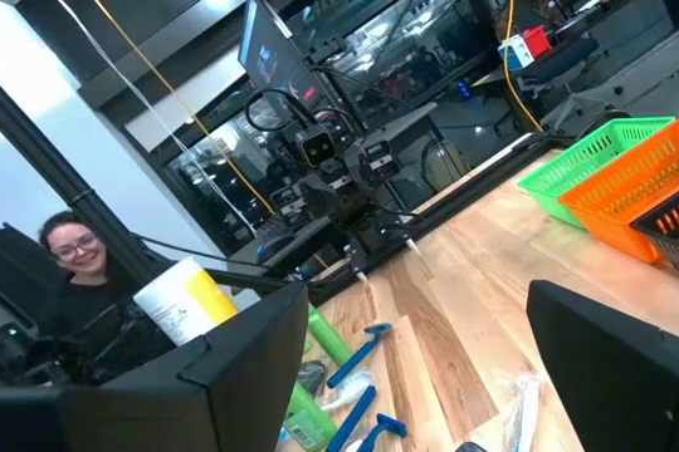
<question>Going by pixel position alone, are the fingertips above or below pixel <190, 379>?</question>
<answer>above</answer>
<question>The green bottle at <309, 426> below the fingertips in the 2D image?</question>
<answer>yes</answer>
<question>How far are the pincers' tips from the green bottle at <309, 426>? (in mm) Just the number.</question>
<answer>354</answer>
